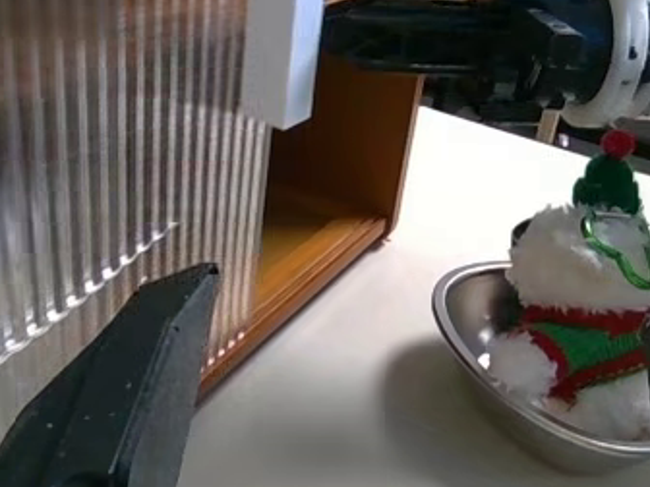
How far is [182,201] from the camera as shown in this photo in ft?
0.853

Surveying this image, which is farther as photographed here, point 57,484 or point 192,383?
point 192,383

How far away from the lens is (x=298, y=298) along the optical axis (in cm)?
39.6

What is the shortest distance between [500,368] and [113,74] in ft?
0.676

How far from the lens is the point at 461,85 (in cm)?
29.6

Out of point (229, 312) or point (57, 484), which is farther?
point (229, 312)

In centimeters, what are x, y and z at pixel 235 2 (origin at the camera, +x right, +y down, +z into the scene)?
(-2.8, -7.7, 24.7)

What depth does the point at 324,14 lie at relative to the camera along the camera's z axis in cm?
28.3

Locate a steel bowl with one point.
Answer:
(469, 319)

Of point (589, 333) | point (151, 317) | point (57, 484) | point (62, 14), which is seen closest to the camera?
point (57, 484)

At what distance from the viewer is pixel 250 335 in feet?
1.191

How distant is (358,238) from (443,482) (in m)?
0.163

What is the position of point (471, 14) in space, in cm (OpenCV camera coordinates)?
(5.5, -8.7, 28.6)

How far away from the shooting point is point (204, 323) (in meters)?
0.102

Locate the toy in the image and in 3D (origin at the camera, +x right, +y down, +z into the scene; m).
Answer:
[592, 296], at (0.113, 0.023, 0.315)

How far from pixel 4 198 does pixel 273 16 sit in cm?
10.6

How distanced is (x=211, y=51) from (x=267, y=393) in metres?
0.172

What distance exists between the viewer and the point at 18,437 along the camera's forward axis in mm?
71

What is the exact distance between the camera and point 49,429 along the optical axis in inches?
2.83
